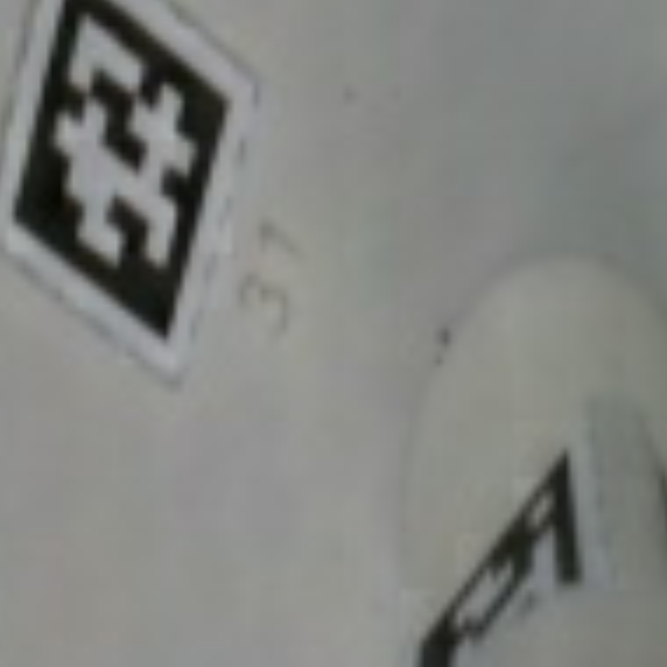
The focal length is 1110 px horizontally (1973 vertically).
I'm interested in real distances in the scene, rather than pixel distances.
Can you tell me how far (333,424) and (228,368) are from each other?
14 mm

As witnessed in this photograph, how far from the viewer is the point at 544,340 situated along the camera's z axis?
133mm

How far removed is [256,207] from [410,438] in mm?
26

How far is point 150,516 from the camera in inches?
5.93

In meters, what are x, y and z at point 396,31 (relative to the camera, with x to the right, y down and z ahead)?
(0.008, -0.021, 0.137)

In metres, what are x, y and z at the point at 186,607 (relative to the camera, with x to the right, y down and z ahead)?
(-0.019, 0.021, 0.152)

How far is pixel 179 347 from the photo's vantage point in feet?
0.481

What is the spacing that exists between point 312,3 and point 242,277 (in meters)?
0.022

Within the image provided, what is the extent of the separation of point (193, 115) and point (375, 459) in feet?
0.110

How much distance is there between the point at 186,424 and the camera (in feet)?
0.486

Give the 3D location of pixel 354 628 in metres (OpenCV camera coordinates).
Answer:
(0.003, 0.022, 0.151)

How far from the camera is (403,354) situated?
0.144 metres

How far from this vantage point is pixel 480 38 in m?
0.137

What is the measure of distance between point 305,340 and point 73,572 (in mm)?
35

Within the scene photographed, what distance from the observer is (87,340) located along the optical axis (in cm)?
14.7

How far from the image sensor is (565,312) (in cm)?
13.5

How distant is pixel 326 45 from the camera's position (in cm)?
13.8
